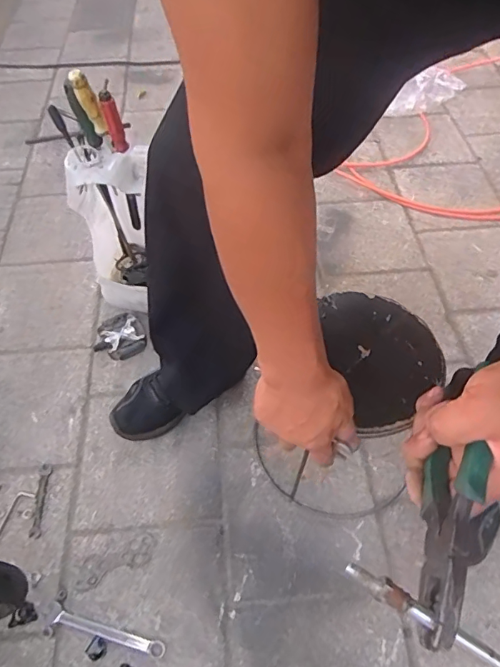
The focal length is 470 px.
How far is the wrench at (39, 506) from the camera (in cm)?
78.9
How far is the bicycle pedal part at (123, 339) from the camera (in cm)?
98.6
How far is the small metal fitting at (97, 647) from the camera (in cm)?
67.2
